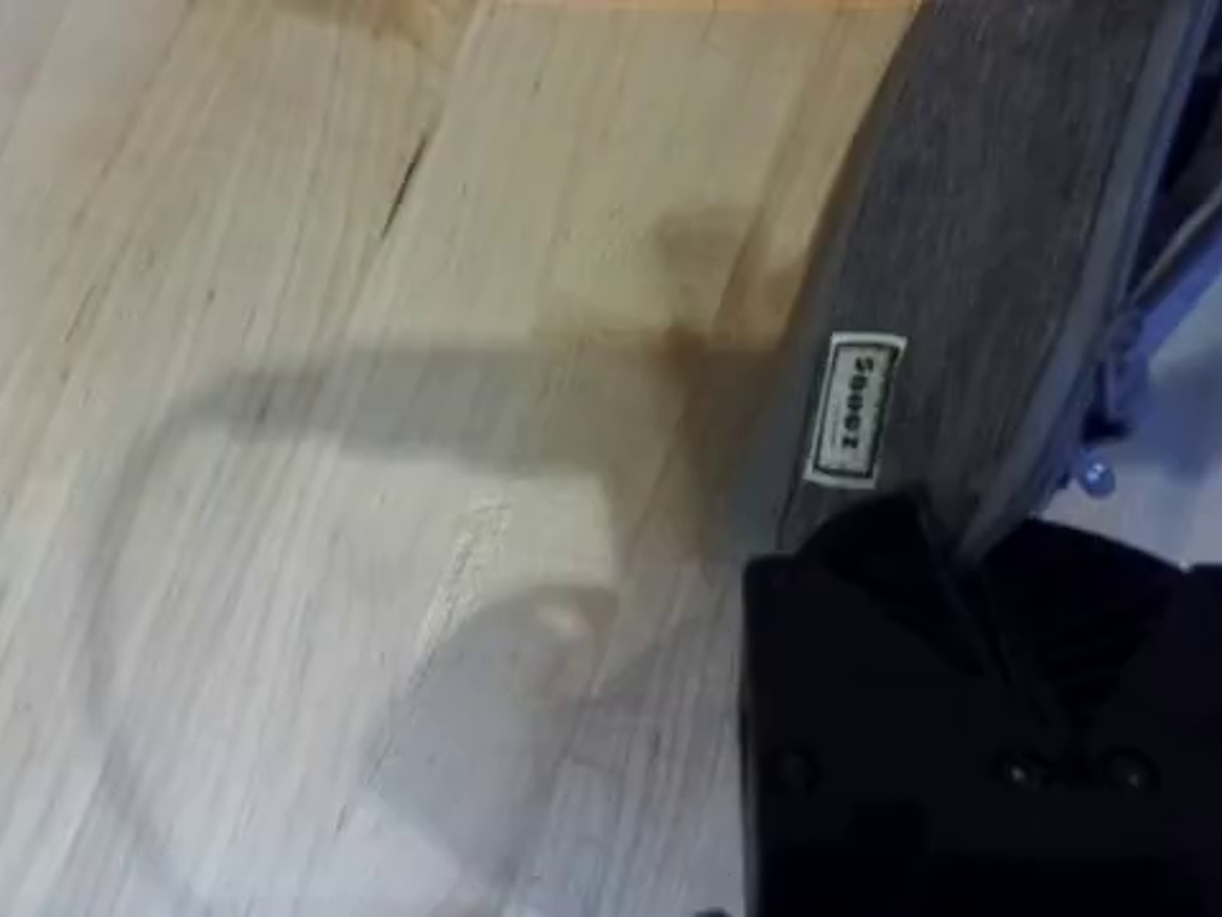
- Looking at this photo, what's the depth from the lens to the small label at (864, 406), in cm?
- Around 20.0 centimetres.
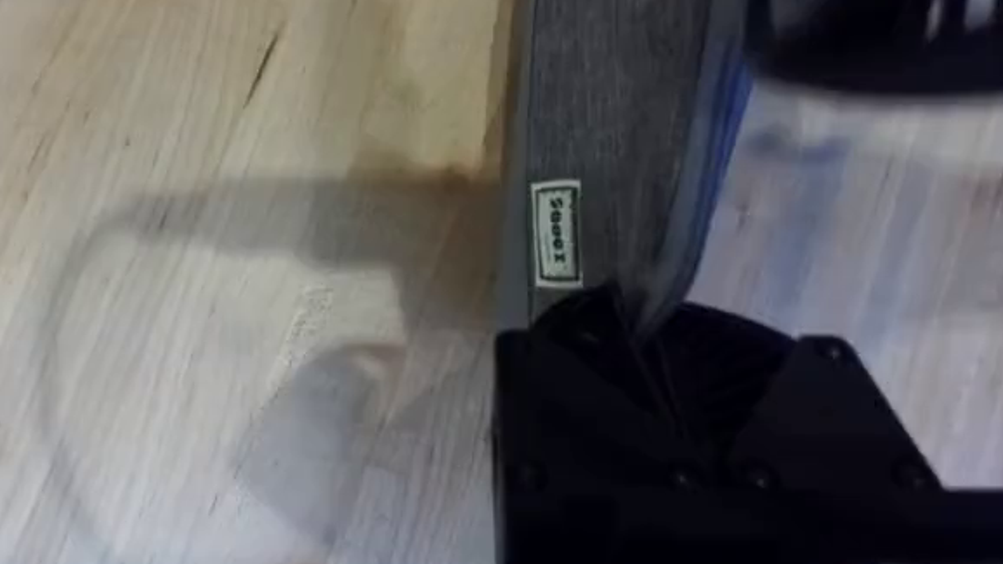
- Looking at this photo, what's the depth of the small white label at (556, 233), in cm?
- Around 20.6 centimetres.
